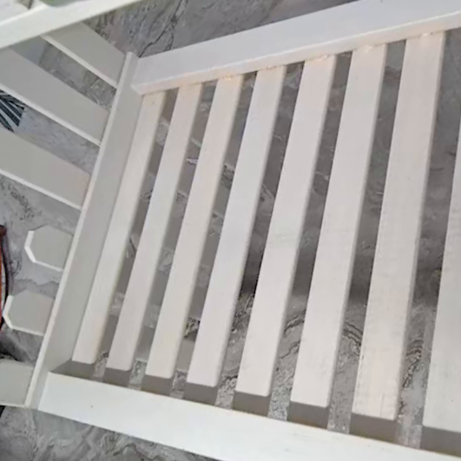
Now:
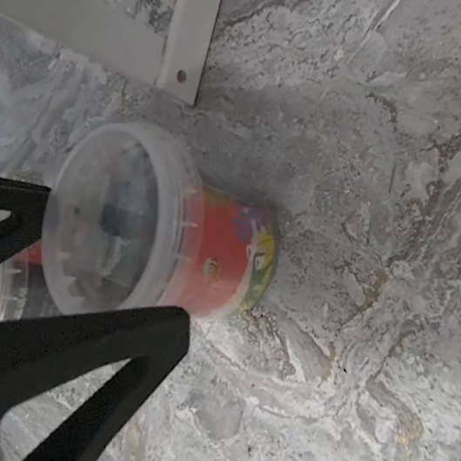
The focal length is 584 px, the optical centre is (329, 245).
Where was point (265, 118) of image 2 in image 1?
hidden
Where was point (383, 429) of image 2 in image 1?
out of view
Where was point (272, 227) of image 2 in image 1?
out of view
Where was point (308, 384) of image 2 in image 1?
out of view
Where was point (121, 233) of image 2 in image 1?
out of view
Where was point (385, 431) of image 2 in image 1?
out of view
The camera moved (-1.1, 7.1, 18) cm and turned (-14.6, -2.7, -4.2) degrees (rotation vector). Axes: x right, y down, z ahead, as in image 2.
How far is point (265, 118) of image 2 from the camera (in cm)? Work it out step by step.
Match in image 1: hidden, so can't triangulate
Estimated depth ≈ 25.2 cm
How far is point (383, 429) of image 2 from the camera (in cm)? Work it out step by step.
Match in image 1: out of view, so can't triangulate
Estimated depth ≈ 20.3 cm
